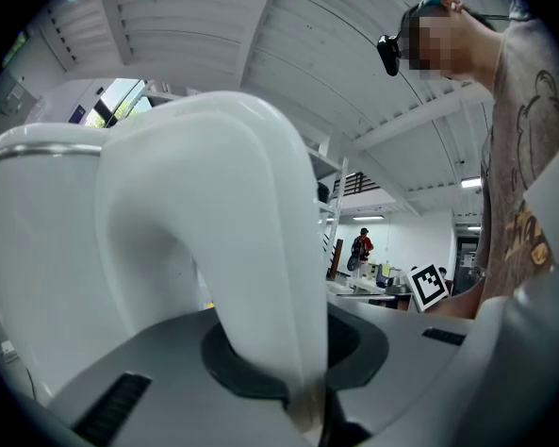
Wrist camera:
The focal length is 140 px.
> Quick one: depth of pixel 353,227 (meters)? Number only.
5.027
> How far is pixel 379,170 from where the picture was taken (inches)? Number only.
88.4
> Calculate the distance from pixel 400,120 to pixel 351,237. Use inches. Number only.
174.6
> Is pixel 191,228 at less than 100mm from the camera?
yes
